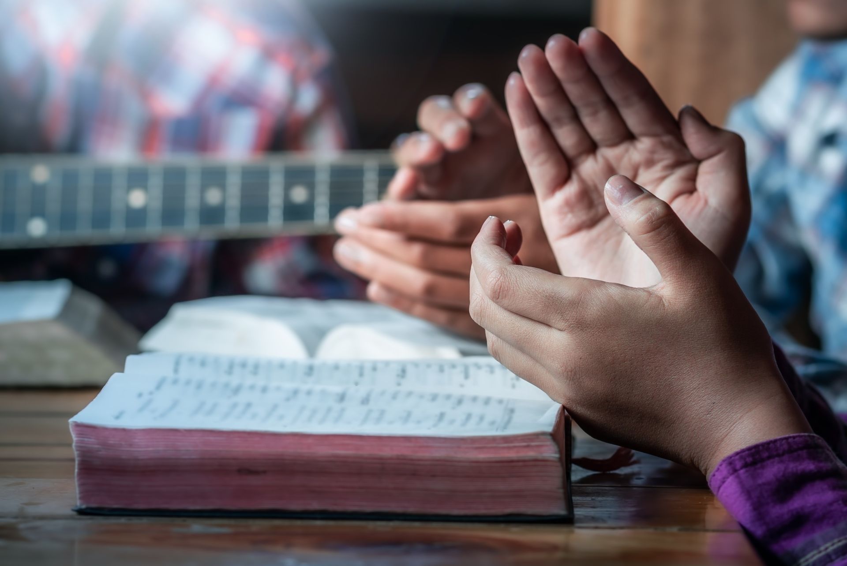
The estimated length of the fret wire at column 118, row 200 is 5.1 centimeters.
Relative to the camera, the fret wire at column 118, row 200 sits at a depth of 90.6 centimeters.
